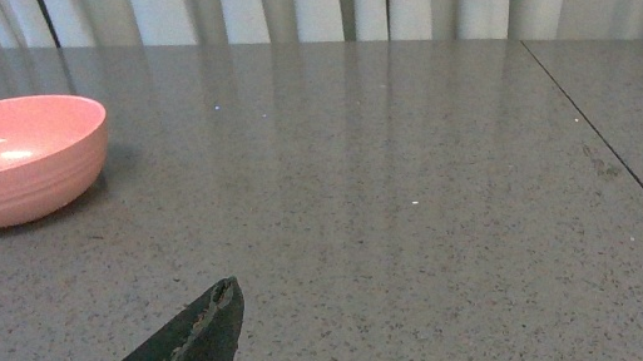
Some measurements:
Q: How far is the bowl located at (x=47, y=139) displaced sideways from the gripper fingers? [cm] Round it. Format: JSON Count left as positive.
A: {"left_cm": 29}
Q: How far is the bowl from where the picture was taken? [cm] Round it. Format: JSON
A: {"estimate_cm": 40}
